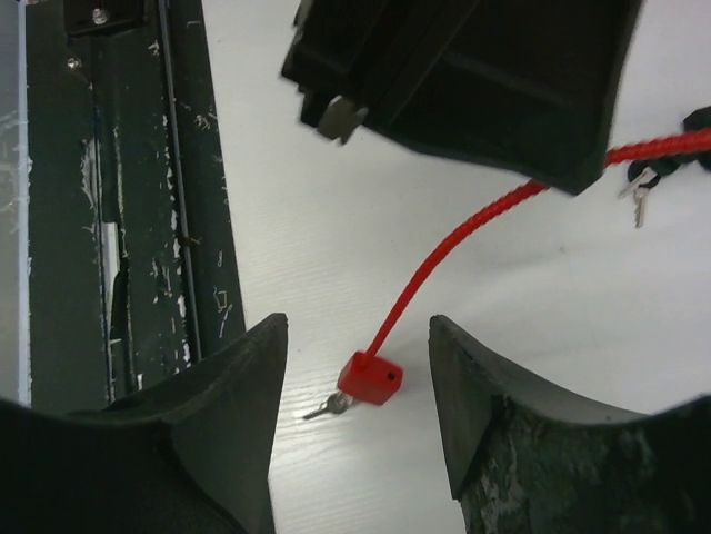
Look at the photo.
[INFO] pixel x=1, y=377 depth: 31.8 cm.
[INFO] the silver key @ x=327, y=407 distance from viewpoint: 30.0 cm.
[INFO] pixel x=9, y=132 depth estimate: 37.0 cm.
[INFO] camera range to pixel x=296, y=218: 33.6 cm.
